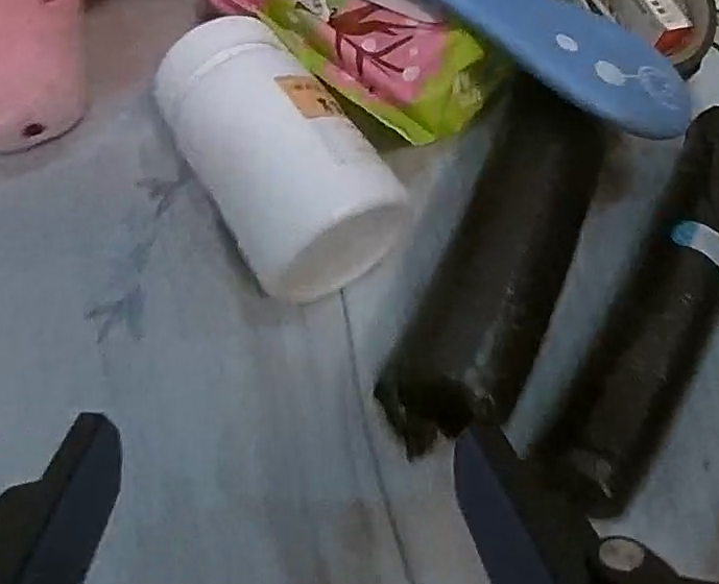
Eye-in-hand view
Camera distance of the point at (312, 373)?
Looking through the camera, the point at (312, 373) is about 17.8 cm away.

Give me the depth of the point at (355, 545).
The point at (355, 545) is at a depth of 16.1 cm.

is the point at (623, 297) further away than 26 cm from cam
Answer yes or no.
No

